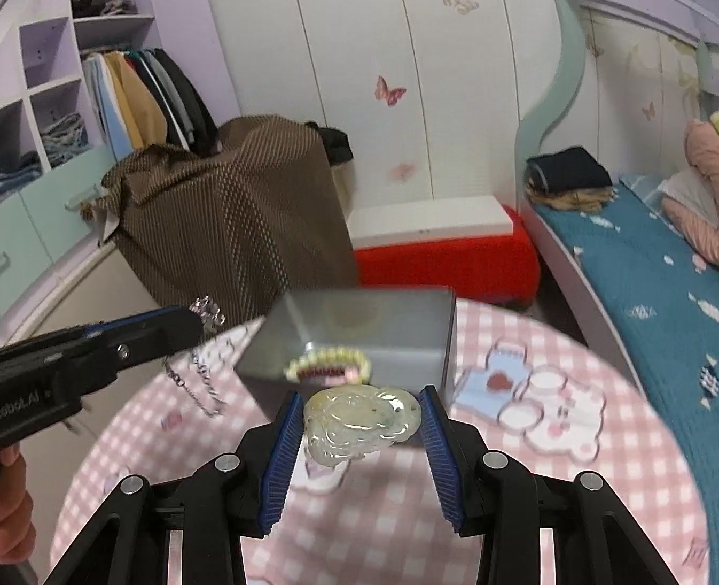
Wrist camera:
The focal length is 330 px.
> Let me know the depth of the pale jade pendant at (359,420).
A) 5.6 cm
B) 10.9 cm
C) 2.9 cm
B
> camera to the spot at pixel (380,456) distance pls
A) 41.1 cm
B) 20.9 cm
B
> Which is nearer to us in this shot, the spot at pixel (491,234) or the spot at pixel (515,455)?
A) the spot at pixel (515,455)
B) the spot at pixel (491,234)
A
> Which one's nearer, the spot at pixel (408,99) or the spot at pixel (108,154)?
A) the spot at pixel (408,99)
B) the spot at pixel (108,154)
B
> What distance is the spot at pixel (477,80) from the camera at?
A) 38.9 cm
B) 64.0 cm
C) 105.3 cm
C
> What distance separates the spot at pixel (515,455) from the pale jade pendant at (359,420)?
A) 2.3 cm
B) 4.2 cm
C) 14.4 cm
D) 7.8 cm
C
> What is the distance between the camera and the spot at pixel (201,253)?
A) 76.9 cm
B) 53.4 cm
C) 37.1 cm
A
